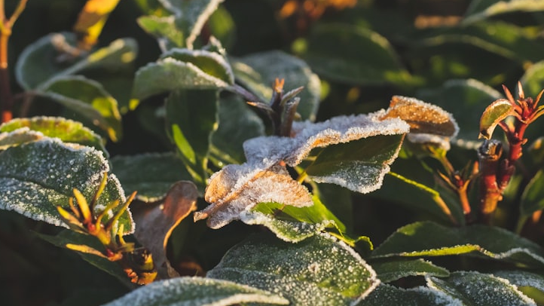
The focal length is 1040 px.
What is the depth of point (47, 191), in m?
0.26
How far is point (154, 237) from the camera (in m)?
0.27
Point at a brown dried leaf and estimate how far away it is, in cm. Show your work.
Position in the image: (249, 192)
Opposite edges: (194, 215), (301, 185)
Span in pixels = sqrt((301 - 194)^2 + (215 - 185)^2) = 111 px
Real span ≈ 2.7 cm
Distance from the camera = focal length * real span / span in pixels = 1040 * 2.7 / 111 = 25.3 cm
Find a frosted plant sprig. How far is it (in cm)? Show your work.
Position in the image: (107, 233)
Opposite edges: (72, 188), (150, 282)
Span in pixels = sqrt((150 - 72)^2 + (282 - 188)^2) = 122 px
Real span ≈ 2.9 cm
Distance from the camera = focal length * real span / span in pixels = 1040 * 2.9 / 122 = 24.7 cm
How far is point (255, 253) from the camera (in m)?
0.26
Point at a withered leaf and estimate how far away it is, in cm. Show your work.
Position in the image: (163, 222)
Opposite edges: (158, 276), (179, 181)
Span in pixels = sqrt((179 - 158)^2 + (276 - 181)^2) = 97 px
Real span ≈ 2.5 cm
Distance from the camera = focal length * real span / span in pixels = 1040 * 2.5 / 97 = 26.8 cm
